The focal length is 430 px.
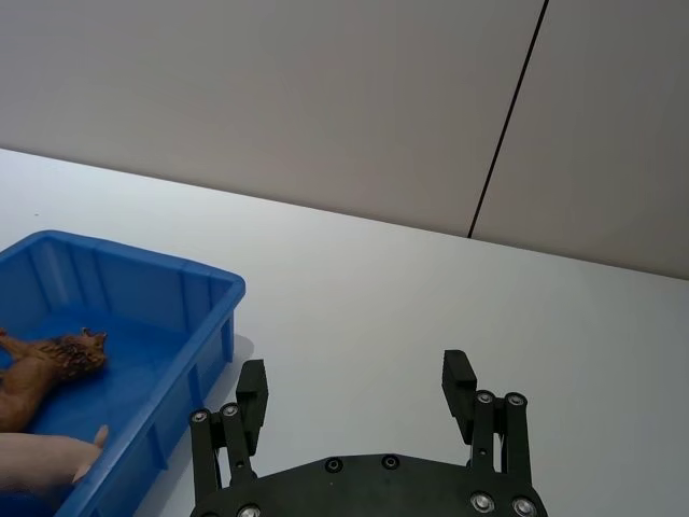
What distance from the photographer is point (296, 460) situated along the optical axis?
0.284 meters

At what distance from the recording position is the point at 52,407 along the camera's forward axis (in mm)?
287

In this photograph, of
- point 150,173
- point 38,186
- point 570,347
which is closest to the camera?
point 570,347

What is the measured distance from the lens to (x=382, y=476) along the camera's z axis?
4.25 inches

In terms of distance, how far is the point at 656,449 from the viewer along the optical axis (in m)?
0.323

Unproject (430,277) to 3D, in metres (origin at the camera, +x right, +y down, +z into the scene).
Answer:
(0.097, 0.021, 0.473)

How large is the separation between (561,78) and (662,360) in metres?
0.302

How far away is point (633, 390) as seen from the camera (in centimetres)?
37.1

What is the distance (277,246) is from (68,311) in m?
0.212

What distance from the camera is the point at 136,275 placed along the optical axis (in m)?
0.331

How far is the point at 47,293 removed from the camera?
34.6 centimetres

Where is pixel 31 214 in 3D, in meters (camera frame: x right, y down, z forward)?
(-0.351, -0.050, 0.474)

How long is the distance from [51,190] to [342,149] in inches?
14.34

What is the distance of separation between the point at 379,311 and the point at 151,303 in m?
0.206

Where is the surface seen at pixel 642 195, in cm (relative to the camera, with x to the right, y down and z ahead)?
(35.0, -7.4, 49.1)

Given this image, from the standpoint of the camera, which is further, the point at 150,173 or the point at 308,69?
the point at 150,173

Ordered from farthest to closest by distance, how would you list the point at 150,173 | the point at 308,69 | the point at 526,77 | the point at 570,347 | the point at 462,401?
the point at 150,173 > the point at 308,69 > the point at 526,77 > the point at 570,347 > the point at 462,401

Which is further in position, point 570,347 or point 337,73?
point 337,73

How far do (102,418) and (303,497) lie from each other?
243mm

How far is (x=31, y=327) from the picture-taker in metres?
0.335

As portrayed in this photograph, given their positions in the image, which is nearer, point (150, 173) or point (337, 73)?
point (337, 73)

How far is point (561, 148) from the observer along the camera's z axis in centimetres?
48.0

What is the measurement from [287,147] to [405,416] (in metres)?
0.355
